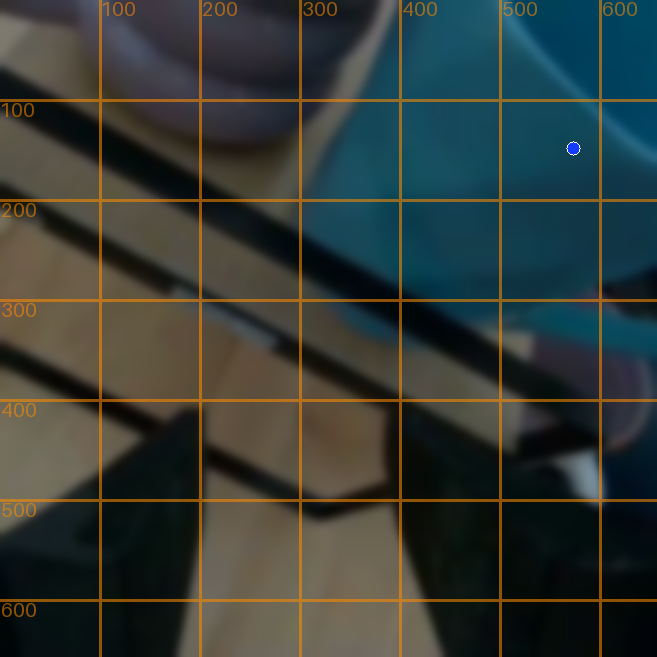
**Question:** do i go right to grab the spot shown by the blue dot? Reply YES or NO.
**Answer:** YES

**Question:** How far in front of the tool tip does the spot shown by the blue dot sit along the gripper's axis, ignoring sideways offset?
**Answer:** approx. 0.8 centimeters

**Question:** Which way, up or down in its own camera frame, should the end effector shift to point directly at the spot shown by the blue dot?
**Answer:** up

